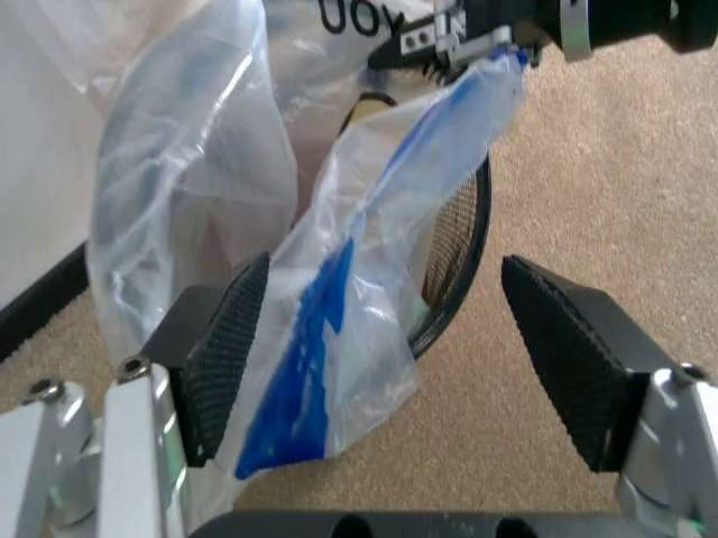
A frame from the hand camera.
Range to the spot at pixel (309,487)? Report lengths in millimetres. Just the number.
414
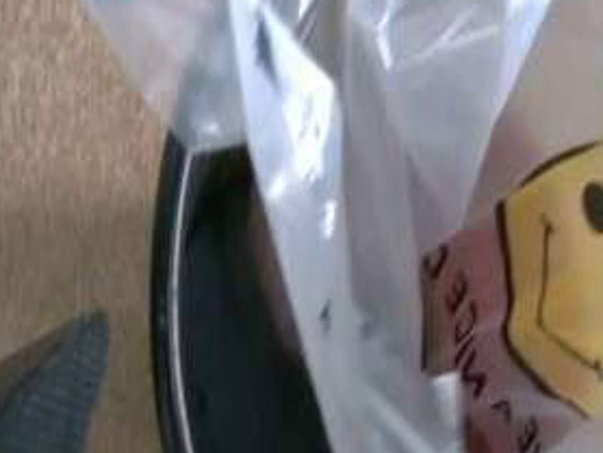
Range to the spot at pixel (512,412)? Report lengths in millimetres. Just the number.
332
